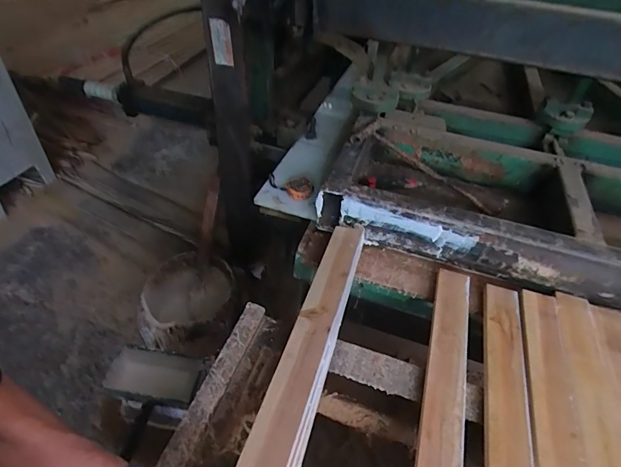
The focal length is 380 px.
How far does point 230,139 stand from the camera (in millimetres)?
1091

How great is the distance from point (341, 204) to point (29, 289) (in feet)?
5.263

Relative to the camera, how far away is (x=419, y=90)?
1.031m

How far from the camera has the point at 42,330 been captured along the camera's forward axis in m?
1.515

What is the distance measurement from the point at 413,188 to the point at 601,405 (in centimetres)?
54.4

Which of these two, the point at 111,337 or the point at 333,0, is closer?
the point at 333,0

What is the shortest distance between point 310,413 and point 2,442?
330 millimetres

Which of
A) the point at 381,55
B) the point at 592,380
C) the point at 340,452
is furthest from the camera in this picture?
the point at 340,452

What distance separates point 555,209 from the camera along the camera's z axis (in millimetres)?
898

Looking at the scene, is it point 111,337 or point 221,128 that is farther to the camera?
point 111,337

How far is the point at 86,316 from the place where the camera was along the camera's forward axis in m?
1.592

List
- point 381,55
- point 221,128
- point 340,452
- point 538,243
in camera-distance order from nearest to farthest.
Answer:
1. point 538,243
2. point 381,55
3. point 221,128
4. point 340,452

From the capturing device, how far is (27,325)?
1539 millimetres

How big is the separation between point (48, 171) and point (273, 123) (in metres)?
1.681

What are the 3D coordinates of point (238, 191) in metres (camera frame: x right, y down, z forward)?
(-0.231, -0.136, 1.222)

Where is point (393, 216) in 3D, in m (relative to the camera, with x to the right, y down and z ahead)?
(0.160, -0.034, 0.733)

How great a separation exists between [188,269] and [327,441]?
0.743 meters

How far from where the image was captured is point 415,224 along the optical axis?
28.77 inches

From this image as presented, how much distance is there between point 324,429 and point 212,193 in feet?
2.864

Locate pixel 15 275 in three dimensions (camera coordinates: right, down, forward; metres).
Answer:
(-1.330, 0.191, 1.718)

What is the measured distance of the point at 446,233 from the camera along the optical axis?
72.7 cm

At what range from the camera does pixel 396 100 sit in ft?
3.181

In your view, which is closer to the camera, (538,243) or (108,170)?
(538,243)
